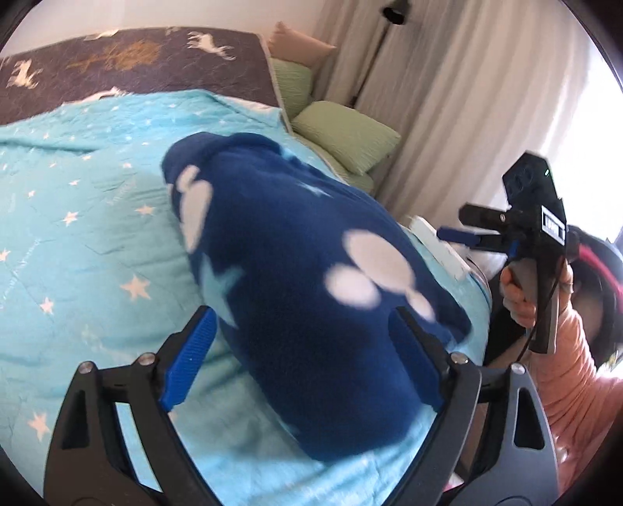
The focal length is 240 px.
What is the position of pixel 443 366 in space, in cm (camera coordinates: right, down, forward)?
(4.7, 3.9, 6.3)

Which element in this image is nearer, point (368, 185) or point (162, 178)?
point (162, 178)

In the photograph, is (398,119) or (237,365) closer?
(237,365)

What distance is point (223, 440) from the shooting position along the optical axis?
123 millimetres

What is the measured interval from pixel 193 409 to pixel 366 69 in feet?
4.78

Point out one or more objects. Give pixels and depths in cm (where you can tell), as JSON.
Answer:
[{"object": "dark blue fleece garment", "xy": [304, 272], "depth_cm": 13.4}, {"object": "light blue star-print bedspread", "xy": [78, 249]}, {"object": "dark deer-print cover", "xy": [128, 66]}, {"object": "white power strip", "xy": [440, 249], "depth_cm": 50.1}, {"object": "curtains", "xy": [447, 97], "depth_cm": 77.9}]

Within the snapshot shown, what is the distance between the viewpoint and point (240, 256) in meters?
0.15

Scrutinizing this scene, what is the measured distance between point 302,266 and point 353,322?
42 mm

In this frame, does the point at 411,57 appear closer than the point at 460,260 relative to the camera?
No

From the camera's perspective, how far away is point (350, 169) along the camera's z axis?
3.018 feet

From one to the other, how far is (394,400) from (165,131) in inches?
31.90

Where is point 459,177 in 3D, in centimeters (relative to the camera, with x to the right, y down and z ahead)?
(72.0, -32.6, 89.6)

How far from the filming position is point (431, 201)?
3.383ft

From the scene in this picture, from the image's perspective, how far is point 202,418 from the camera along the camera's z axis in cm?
12.9

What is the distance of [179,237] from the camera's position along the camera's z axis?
24.2 cm

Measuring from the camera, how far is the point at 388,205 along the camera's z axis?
1199 mm

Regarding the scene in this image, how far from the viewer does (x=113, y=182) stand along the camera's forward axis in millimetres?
255

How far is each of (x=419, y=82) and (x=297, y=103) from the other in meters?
0.67
